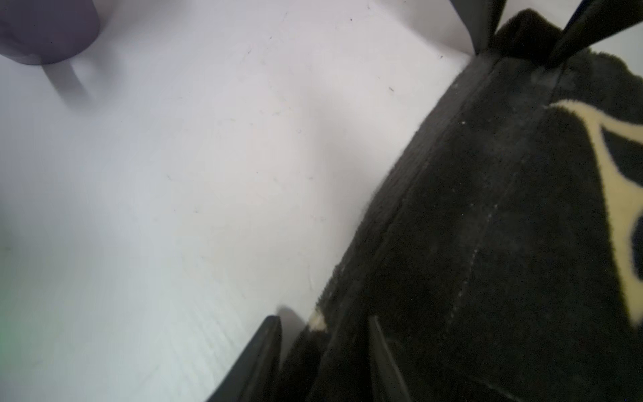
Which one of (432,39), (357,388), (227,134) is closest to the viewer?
(357,388)

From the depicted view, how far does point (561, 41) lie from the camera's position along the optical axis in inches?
5.33

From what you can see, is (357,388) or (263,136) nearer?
(357,388)

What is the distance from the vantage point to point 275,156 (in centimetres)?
13.6

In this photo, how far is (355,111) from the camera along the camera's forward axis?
150mm

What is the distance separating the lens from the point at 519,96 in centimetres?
14.0

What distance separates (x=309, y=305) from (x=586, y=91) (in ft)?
0.668

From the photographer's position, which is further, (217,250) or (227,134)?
(227,134)

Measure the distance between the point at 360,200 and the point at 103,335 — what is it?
0.137 m

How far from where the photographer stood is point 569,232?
109 mm

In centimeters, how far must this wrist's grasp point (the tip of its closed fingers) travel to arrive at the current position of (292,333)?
1.8

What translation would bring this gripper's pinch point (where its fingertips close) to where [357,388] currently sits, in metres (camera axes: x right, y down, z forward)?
(0.014, 0.019, -0.007)

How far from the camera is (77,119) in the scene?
140 millimetres

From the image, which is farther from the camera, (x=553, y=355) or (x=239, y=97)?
(x=239, y=97)

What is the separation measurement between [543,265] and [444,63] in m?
0.139

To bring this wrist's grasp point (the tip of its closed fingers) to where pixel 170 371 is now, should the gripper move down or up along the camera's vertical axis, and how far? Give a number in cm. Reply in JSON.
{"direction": "down", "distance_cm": 1.9}

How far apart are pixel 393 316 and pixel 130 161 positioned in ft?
0.529

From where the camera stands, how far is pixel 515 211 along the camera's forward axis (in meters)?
0.112

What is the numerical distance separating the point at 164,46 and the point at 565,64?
275mm

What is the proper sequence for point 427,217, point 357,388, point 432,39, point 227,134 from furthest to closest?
point 432,39 → point 227,134 → point 427,217 → point 357,388

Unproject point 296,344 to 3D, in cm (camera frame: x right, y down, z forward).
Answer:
(-1.0, 5.8, 9.7)

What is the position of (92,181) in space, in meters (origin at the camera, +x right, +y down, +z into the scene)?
(-0.128, -0.009, 0.126)

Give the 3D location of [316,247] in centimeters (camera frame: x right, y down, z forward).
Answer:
(-0.2, 2.3, 11.9)

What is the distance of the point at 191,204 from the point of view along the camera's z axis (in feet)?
0.408

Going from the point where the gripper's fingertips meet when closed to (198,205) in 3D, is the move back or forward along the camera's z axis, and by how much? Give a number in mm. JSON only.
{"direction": "forward", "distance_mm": 29}

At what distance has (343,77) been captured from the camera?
159 mm

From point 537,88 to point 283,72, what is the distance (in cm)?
16.4
